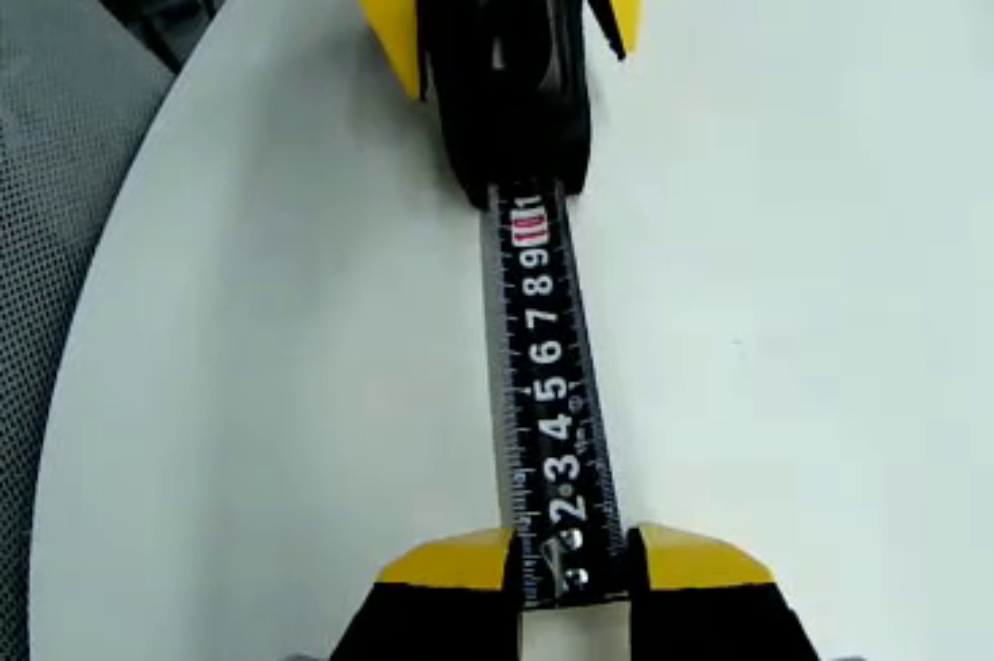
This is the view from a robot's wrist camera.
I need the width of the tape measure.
2.4 centimeters
